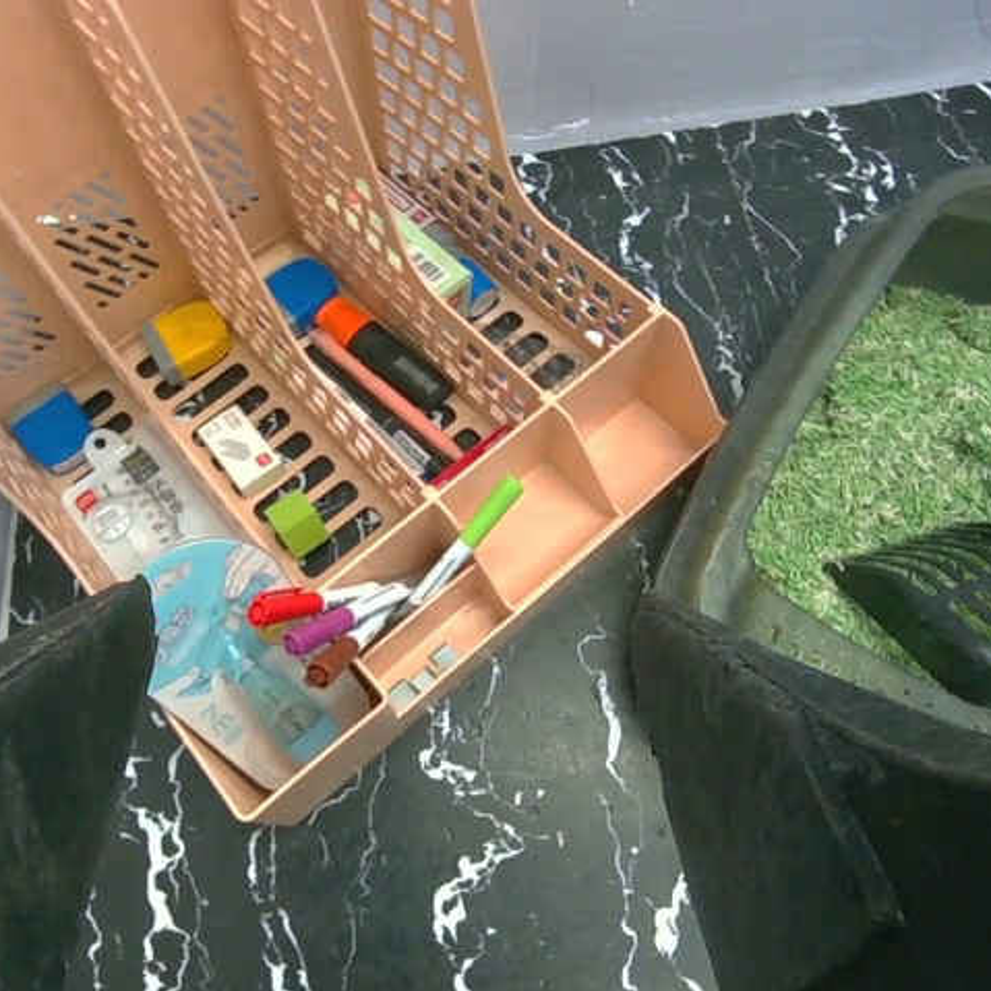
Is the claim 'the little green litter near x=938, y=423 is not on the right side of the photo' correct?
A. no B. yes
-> A
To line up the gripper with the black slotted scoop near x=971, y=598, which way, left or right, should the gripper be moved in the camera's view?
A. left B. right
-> B
